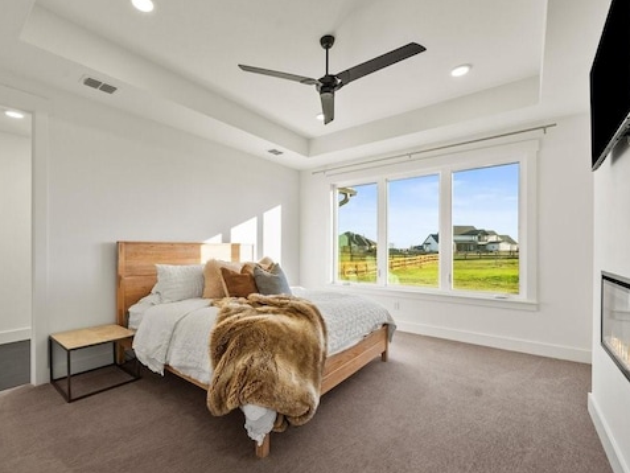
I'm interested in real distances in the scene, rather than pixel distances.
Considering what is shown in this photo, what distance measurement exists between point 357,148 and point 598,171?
2.71 metres

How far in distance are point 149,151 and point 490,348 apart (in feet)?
14.6

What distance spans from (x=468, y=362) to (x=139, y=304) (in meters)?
3.32

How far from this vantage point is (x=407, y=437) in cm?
208

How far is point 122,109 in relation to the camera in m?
3.24

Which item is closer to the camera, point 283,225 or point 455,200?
point 455,200

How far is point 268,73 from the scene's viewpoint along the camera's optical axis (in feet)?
7.88

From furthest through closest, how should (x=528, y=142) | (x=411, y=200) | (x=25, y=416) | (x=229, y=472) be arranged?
(x=411, y=200) > (x=528, y=142) > (x=25, y=416) > (x=229, y=472)

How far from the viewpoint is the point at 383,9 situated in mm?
2495

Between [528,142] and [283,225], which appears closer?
[528,142]

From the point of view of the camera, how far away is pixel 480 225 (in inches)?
173

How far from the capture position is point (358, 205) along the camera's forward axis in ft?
17.9

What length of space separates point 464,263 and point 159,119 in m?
4.02

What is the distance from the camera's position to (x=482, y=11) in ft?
8.44

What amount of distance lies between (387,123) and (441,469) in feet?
12.1

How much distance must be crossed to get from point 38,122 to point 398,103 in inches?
140

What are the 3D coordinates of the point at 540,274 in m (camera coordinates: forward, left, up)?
(3.91, -2.40, -0.42)

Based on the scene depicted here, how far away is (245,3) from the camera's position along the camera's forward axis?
231 cm

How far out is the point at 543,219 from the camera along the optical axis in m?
3.93

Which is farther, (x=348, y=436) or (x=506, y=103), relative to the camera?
(x=506, y=103)

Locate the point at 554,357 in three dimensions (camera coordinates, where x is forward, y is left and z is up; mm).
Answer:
(3768, -2475, -1287)

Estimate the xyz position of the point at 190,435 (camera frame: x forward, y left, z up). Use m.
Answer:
(1.93, 0.78, -1.23)

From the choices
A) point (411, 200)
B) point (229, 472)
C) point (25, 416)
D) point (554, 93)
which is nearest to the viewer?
point (229, 472)
